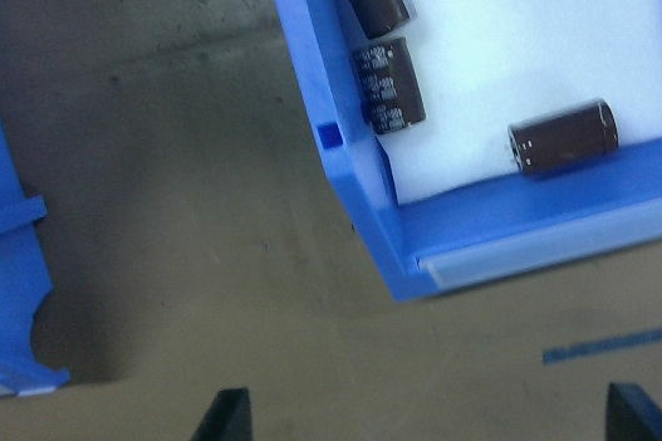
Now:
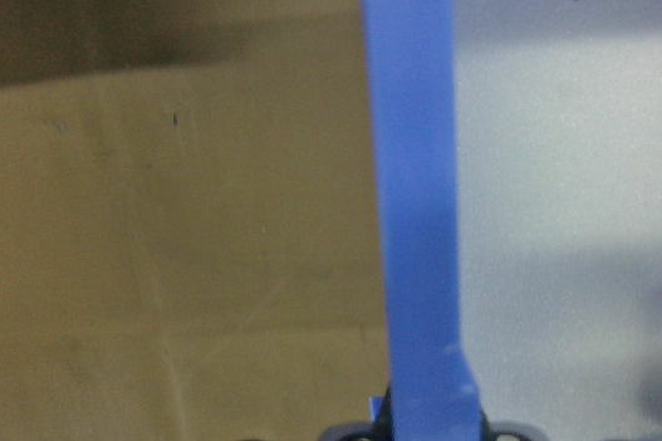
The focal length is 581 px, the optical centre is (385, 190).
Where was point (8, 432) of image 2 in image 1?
out of view
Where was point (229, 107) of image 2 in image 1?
hidden
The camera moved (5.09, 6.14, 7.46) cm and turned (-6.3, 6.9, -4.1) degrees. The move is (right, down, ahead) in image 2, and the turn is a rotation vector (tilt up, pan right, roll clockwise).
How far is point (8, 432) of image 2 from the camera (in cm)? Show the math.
Match in image 1: out of view, so can't triangulate
Estimated depth ≈ 35.3 cm
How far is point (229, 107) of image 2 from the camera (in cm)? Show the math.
Match in image 1: hidden, so can't triangulate
Estimated depth ≈ 29.6 cm
